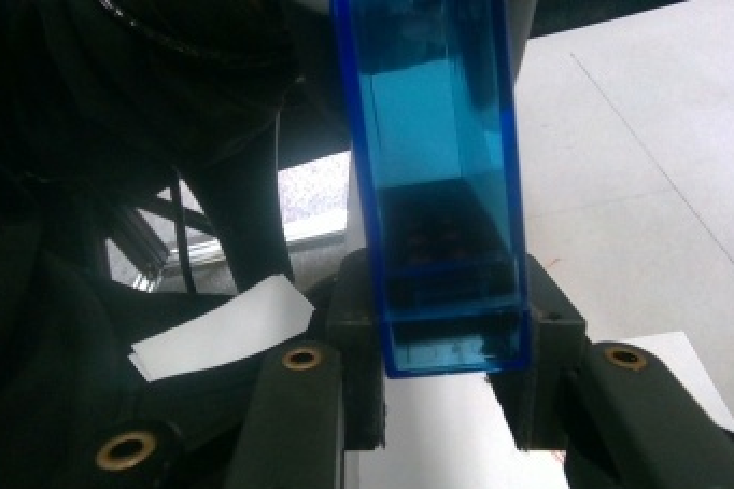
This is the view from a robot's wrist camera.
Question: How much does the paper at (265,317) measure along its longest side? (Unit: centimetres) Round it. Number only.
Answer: 10

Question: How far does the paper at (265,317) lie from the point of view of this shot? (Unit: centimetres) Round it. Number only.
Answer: 30

